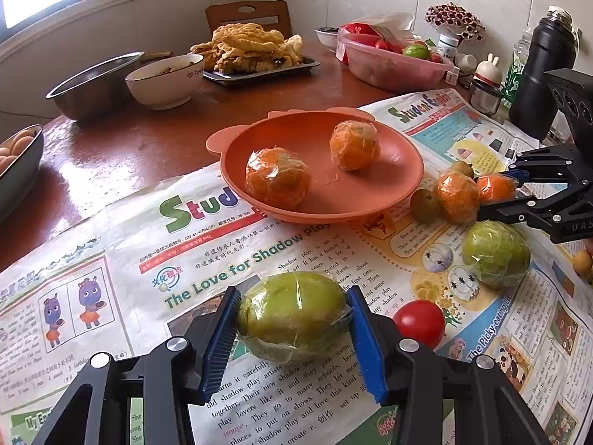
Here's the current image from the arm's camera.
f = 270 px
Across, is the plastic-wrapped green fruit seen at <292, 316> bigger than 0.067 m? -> no
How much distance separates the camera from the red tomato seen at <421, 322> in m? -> approx. 0.109 m
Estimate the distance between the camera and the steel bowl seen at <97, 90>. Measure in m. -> approx. 0.274 m
